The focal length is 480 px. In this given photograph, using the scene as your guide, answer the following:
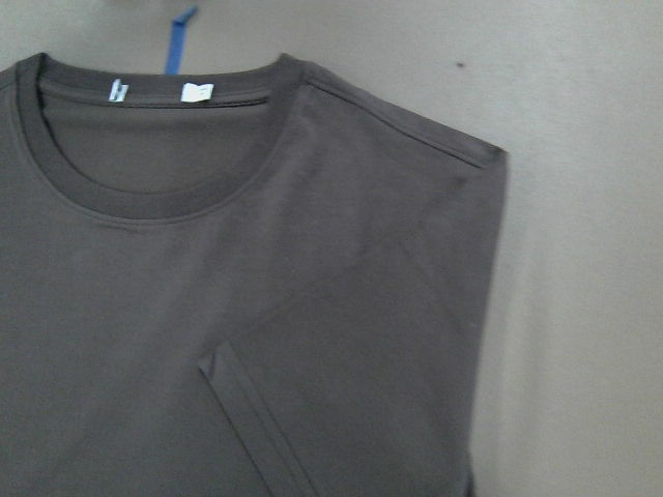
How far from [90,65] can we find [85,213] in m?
0.103

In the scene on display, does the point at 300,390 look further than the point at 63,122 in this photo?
No

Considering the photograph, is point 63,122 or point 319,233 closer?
point 319,233

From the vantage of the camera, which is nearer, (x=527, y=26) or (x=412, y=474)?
(x=412, y=474)

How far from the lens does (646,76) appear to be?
0.283 metres

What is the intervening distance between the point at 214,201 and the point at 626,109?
0.829ft

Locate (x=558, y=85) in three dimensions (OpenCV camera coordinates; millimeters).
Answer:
(136, -97, 288)

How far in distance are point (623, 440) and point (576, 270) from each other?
0.305 ft

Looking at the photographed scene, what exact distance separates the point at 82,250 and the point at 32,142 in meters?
0.084

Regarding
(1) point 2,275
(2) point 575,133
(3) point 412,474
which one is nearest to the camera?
(3) point 412,474

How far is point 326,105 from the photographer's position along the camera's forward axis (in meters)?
0.300

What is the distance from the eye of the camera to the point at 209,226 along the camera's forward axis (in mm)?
297

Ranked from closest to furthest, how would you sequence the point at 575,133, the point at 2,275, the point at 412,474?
1. the point at 412,474
2. the point at 575,133
3. the point at 2,275

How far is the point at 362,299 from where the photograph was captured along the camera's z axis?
11.00 inches

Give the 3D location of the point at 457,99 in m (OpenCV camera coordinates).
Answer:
(0.076, -0.090, 0.293)

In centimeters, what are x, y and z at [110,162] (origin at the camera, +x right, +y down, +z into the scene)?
(-14.5, -5.5, 31.2)

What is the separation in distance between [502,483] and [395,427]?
0.064 meters

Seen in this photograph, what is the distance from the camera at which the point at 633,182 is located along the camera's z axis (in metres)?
0.274

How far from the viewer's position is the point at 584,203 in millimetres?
276

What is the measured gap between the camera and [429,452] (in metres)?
0.263

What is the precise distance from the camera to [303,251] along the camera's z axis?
288 millimetres

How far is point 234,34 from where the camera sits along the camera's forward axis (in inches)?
12.43

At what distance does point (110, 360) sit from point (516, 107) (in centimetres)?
28.9
